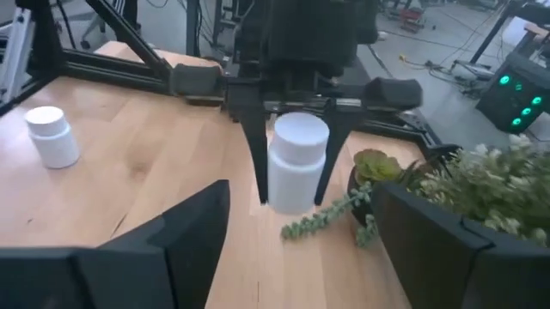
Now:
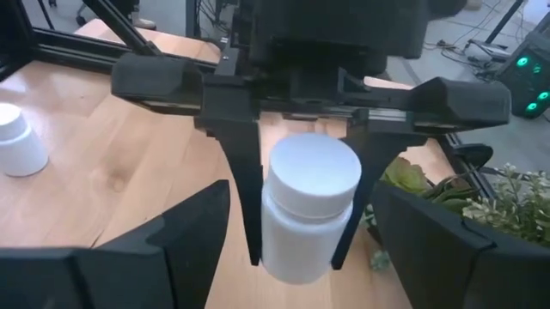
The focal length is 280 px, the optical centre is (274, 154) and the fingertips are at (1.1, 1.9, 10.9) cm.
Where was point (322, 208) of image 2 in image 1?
[306, 151]
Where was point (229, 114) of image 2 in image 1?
[244, 100]
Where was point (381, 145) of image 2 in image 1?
[345, 120]
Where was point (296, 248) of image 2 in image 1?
[290, 185]
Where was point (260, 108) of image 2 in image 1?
[264, 100]
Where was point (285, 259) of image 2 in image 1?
[283, 195]
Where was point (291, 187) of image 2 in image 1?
[287, 140]
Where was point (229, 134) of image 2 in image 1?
[246, 117]
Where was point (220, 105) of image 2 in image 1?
[238, 94]
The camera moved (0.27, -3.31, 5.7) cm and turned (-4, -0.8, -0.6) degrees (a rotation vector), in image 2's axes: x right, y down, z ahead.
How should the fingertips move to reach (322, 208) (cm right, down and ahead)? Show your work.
Match in image 1: (306, 151)
Lens distortion: small
Corrected for the turn = (306, 151) rotated by (4, 0.8, 0.6) degrees = (310, 132)
Parallax in y = 132 - 208 = -76 px
Pixels from centre = 132 - 154 = -22 px
Depth = (focal length * move down - pixels from centre * move ahead) / parallax = (280 * (-3.31) - (-22) * 5.7) / (-76) = (-926.8 - (-125.4)) / (-76) = -801.4 / (-76) = 10.5 cm
Right of the camera = (x - centre x) * depth / focal length = (322 - 274) * 10.5 / 280 = 1.8 cm
Down from the camera = (y - centre y) * depth / focal length = (208 - 154) * 10.5 / 280 = 2.0 cm
From the fingertips = (right, down, depth) - fingertips = (1.8, 2.0, 10.5) - (1.1, 1.9, 10.9) = (0.7, 0.1, -0.4) cm
Between the fingers? yes
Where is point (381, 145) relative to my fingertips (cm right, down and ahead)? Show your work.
Match in image 1: (345, 120)
Lens distortion: small
Corrected for the turn = (345, 120) rotated by (4, 0.8, 0.6) degrees = (350, 101)
Parallax in y = 101 - 145 = -44 px
Pixels from centre = 101 - 154 = -53 px
Depth = (focal length * move down - pixels from centre * move ahead) / parallax = (280 * (-3.31) - (-53) * 5.7) / (-44) = (-926.8 - (-302.1)) / (-44) = -624.7 / (-44) = 14.2 cm
Right of the camera = (x - centre x) * depth / focal length = (381 - 274) * 14.2 / 280 = 5.4 cm
Down from the camera = (y - centre y) * depth / focal length = (145 - 154) * 14.2 / 280 = -0.5 cm
From the fingertips = (right, down, depth) - fingertips = (5.4, -0.5, 14.2) - (1.1, 1.9, 10.9) = (4.3, -2.4, 3.3) cm
Between the fingers? no
